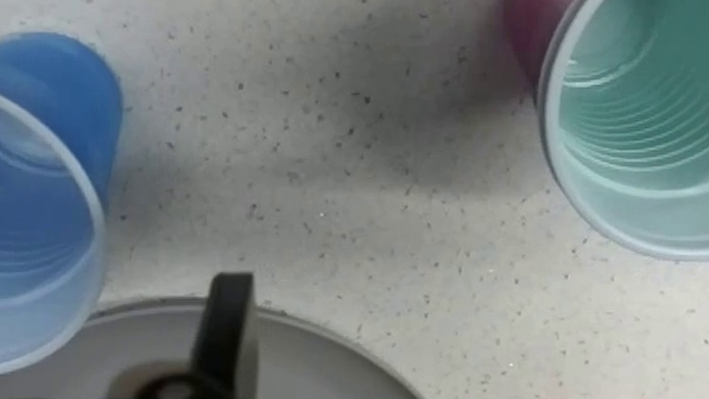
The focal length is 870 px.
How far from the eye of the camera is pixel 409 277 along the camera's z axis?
1.253 feet

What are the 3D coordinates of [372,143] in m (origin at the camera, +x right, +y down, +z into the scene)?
(0.007, -0.023, 0.357)

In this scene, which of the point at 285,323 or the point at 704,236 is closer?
the point at 704,236

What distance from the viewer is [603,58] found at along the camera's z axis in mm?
335

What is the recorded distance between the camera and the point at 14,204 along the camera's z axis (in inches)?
12.30

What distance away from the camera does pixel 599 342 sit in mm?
401

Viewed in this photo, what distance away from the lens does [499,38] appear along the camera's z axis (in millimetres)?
343

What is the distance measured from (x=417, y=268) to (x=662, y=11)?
14.3 centimetres

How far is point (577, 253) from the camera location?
383mm

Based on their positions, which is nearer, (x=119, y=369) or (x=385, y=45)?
(x=385, y=45)

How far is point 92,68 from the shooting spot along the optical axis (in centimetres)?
31.8

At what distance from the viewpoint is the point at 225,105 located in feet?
1.140

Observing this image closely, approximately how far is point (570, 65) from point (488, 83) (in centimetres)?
3.2

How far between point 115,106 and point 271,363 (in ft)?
0.440

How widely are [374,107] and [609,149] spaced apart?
10.2cm

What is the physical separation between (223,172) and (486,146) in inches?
4.28

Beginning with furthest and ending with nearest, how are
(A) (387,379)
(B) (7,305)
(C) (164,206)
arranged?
1. (A) (387,379)
2. (C) (164,206)
3. (B) (7,305)

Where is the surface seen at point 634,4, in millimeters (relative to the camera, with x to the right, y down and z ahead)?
(102, -72, 325)

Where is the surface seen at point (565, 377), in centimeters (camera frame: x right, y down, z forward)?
(9.8, 8.3, 40.7)

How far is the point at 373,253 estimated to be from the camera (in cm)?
37.7

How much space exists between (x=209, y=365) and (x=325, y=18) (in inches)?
9.09

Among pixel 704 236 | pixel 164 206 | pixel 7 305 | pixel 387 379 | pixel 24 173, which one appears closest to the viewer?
pixel 704 236

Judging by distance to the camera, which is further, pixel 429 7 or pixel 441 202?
pixel 441 202
